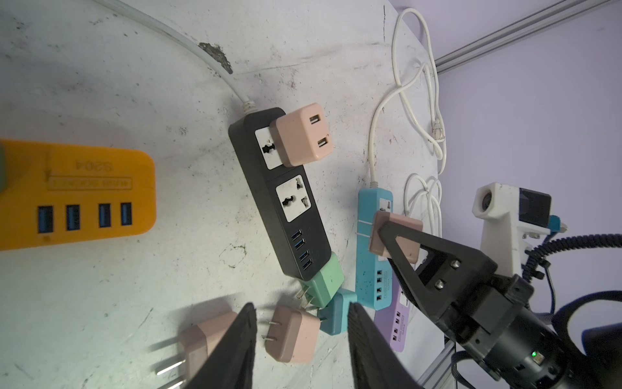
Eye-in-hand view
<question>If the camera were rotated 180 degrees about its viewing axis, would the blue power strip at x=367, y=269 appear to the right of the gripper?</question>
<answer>no</answer>
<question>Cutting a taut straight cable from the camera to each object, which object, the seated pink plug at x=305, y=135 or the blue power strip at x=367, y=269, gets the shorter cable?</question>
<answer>the seated pink plug</answer>
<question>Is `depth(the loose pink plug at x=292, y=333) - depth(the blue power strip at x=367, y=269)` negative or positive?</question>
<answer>negative</answer>
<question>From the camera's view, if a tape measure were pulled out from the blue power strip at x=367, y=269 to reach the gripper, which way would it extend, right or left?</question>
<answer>left</answer>
